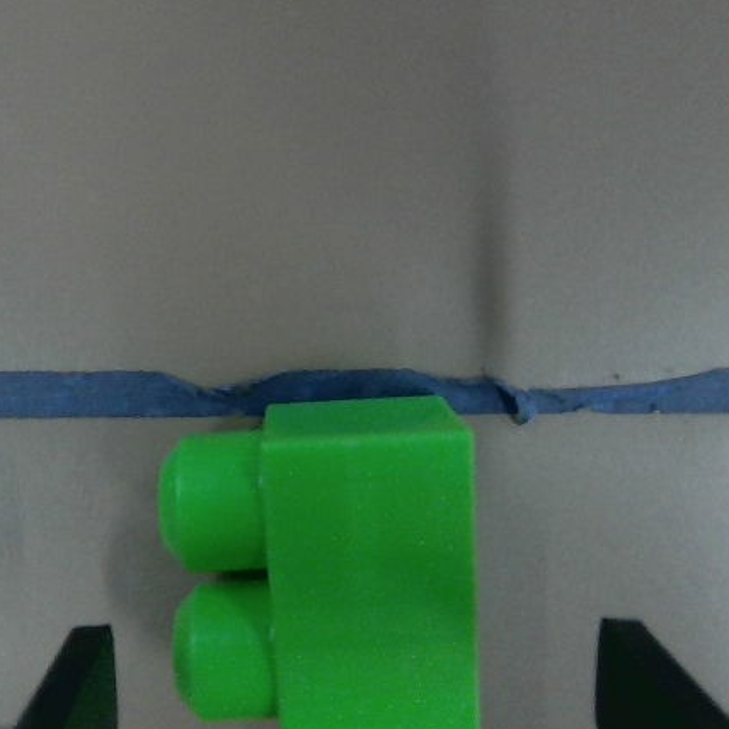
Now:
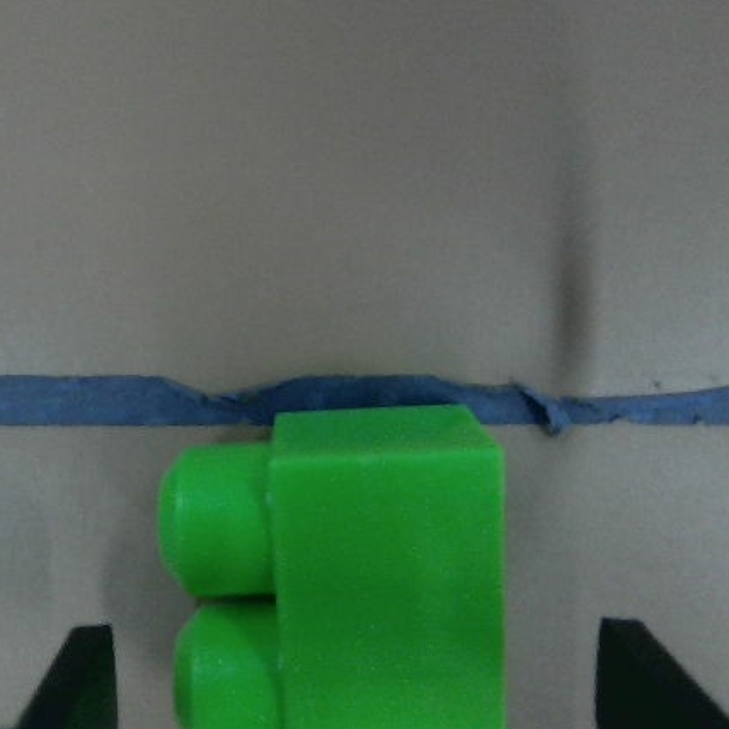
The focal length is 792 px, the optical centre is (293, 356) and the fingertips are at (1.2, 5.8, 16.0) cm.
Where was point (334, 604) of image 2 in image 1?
[321, 578]
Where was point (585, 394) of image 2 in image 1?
[551, 385]
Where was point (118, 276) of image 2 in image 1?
[120, 279]
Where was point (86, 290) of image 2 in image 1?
[90, 292]
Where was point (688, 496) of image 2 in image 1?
[647, 479]
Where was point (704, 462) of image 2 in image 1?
[660, 448]
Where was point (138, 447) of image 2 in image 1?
[140, 437]
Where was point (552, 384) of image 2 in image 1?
[521, 376]
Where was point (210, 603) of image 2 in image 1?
[206, 579]
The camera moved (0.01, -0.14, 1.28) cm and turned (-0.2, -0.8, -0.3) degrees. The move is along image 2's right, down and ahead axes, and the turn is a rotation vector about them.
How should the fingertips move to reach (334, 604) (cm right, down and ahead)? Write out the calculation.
Same point in image 1: (321, 578)
Lens distortion: small
Corrected for the turn = (321, 578) rotated by (0.2, 0.8, 0.3) degrees = (331, 575)
Parallax in y = 575 - 604 = -29 px
Pixels from centre = 575 - 356 = 219 px
Depth = (focal length * move down - pixels from centre * move ahead) / parallax = (792 * (-0.14) - 219 * 1.28) / (-29) = (-110.88 - 280.32) / (-29) = -391.2 / (-29) = 13.5 cm
Right of the camera = (x - centre x) * depth / focal length = (334 - 293) * 13.5 / 792 = 0.7 cm
Down from the camera = (y - centre y) * depth / focal length = (604 - 356) * 13.5 / 792 = 4.2 cm
Offset = (right, down, depth) - fingertips = (0.7, 4.2, 13.5) - (1.2, 5.8, 16.0) = (-0.5, -1.6, -2.5) cm
Between the fingers? no
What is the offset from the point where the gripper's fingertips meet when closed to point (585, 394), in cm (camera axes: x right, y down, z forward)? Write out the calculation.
Same point in image 1: (551, 385)
Lens distortion: small
Corrected for the turn = (551, 385) rotated by (0.2, 0.8, 0.3) degrees = (563, 384)
Parallax in x = 563 - 585 = -22 px
Pixels from centre = 563 - 293 = 270 px
Depth = (focal length * move right - pixels from centre * move ahead) / parallax = (792 * 0.01 - 270 * 1.28) / (-22) = (7.92 - 345.6) / (-22) = -337.68 / (-22) = 15.3 cm
Right of the camera = (x - centre x) * depth / focal length = (585 - 293) * 15.3 / 792 = 5.6 cm
Down from the camera = (y - centre y) * depth / focal length = (394 - 356) * 15.3 / 792 = 0.7 cm
Offset = (right, down, depth) - fingertips = (5.6, 0.7, 15.3) - (1.2, 5.8, 16.0) = (4.4, -5.1, -0.7) cm
Between the fingers? no
